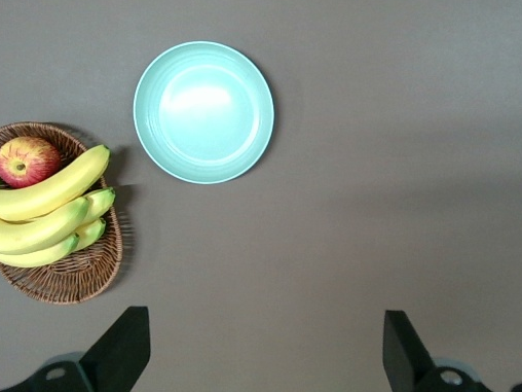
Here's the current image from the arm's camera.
Not the length, the width: how wide is the mint-green plate seen at (203, 112)? Use cm. Digits only. Answer: 19.9
Depth reading at the wicker basket seen at (67, 276)? Use cm. Digits only. Answer: 62.1
Need depth of the mint-green plate seen at (203, 112) from the camera. Use cm. Digits only. Answer: 57.7
